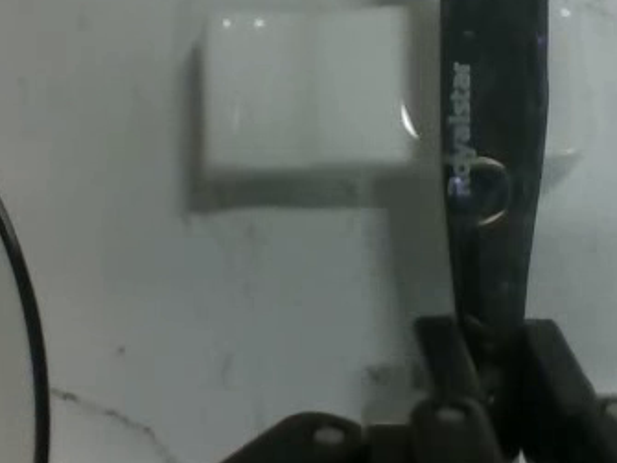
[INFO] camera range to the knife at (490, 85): 7 inches
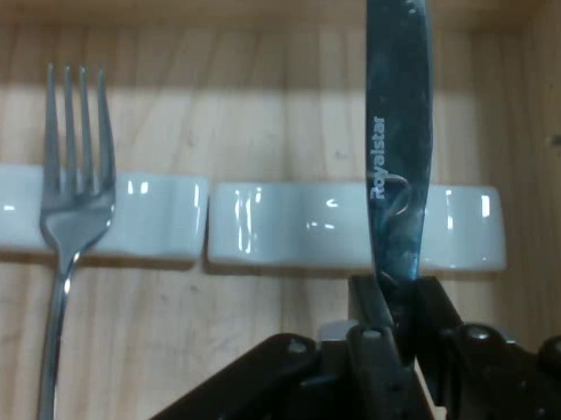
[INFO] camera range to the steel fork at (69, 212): 10 inches
